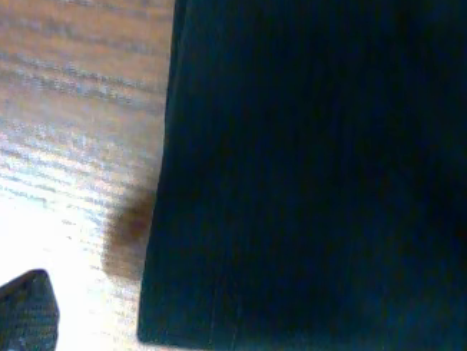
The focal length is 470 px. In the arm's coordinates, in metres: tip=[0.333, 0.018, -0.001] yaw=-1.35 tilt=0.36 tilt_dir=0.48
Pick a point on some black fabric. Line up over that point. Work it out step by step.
Black fabric: at (453, 113)
Where the gripper would land: (281, 286)
Gap right in the image ≈ 0.035 m
Gap up in the image ≈ 0.037 m
Image right, in the arm's axes = (cos(yaw), sin(yaw)) = (cos(-1.35), sin(-1.35)) = (0.219, -0.976)
Image up, in the arm's axes = (-sin(yaw), cos(yaw)) = (0.976, 0.219)
Move = gap right × image right + gap up × image up = 0.035 × (0.219, -0.976) + 0.037 × (0.976, 0.219) = (0.044, -0.026) m
Target = tip + move = (0.333, 0.018) + (0.044, -0.026) = (0.377, -0.008) m
Distance to move = √(0.044² + (-0.026)²) = 0.051 m
Lined up before moving (within 0.02 m)? 0.051 ≥ 0.02, so no
